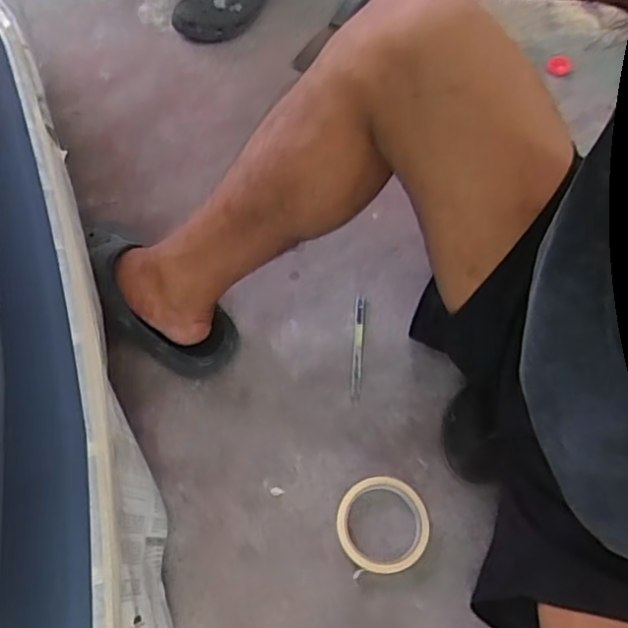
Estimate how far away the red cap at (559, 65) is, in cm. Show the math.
Edges: (546, 66), (572, 66)
Physical size parallel to the image plane ≈ 4.2 cm
Size in the image = 572 − 546 = 26 px
Focal length ≈ 580 px
Depth = focal length × physical size ÷ size in the image = 580 × 4.2 ÷ 26 = 93.7 cm
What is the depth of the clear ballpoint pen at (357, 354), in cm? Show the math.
Edges: (361, 295), (355, 400)
Physical size parallel to the image plane ≈ 13.0 cm
Size in the image = √((361 − 355)² + (400 − 295)²) = 105 px
Depth = focal length × physical size ÷ size in the image = 580 × 13.0 ÷ 105 = 71.8 cm
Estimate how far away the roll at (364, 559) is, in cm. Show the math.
Edges: (383, 475), (383, 575)
Physical size parallel to the image plane ≈ 10.8 cm
Size in the image = 575 − 475 = 100 px
Depth = focal length × physical size ÷ size in the image = 580 × 10.8 ÷ 100 = 62.6 cm
